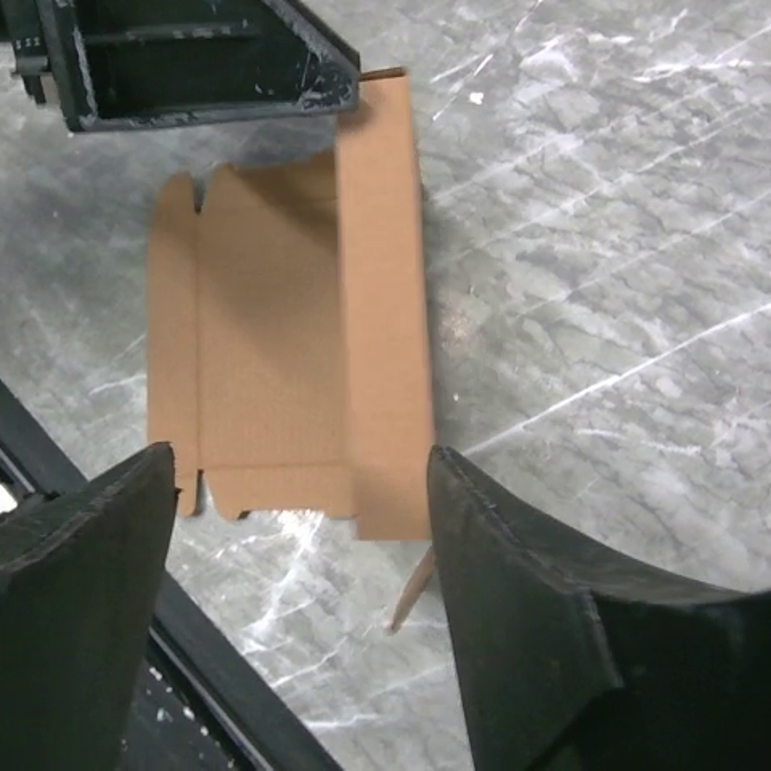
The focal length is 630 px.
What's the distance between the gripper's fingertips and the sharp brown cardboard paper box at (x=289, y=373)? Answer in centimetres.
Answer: I estimate 13.9 cm.
